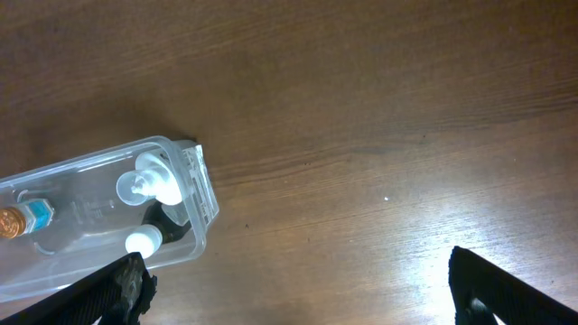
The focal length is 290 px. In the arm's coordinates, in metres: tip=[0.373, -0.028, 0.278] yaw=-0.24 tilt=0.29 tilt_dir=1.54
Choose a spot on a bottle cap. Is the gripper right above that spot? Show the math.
Bottle cap: at (143, 242)
Where the gripper would land: (301, 156)
Offset right in the image ≈ -0.154 m
Offset up in the image ≈ -0.073 m
Image right, in the arm's axes = (cos(yaw), sin(yaw)) = (cos(-0.24), sin(-0.24)) = (0.971, -0.238)
Image up, in the arm's axes = (-sin(yaw), cos(yaw)) = (0.238, 0.971)
Move = offset right × image right + offset up × image up = -0.154 × (0.971, -0.238) + (-0.073) × (0.238, 0.971) = (-0.167, -0.034) m
Target = tip + move = (0.373, -0.028) + (-0.167, -0.034) = (0.206, -0.062) m
Distance to move = √((-0.167)² + (-0.034)²) = 0.170 m
Lined up (within 0.02 m)? 0.170 ≥ 0.02, so no
